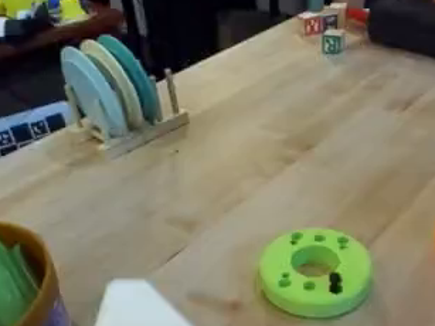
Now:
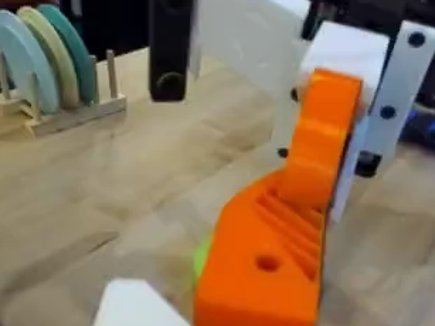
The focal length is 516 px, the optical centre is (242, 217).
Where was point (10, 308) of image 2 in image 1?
[94, 322]
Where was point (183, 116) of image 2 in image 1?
[243, 124]
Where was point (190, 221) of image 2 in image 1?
[255, 226]
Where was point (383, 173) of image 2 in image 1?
out of view
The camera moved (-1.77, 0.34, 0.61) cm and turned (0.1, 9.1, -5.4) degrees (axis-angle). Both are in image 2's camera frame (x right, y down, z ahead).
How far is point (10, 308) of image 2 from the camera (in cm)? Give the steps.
Match in image 1: (94, 322)
Lens distortion: small
Without the rotation = (94, 322) rotated by (-0.1, -9.1, 5.4) degrees = (-10, 310)
Disparity in x = -10 − 10 = -20 px
Pixels from centre = -10 − 242 = -252 px
Depth = (focal length × move right − pixels from centre × move ahead) / disparity = (516 × (-1.77) − (-252) × 0.61) / (-20) = (-913.32 − (-153.72)) / (-20) = -759.6 / (-20) = 38.0 cm
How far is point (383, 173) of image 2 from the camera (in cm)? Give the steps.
Match in image 1: out of view, so can't triangulate
Depth ≈ 57.6 cm
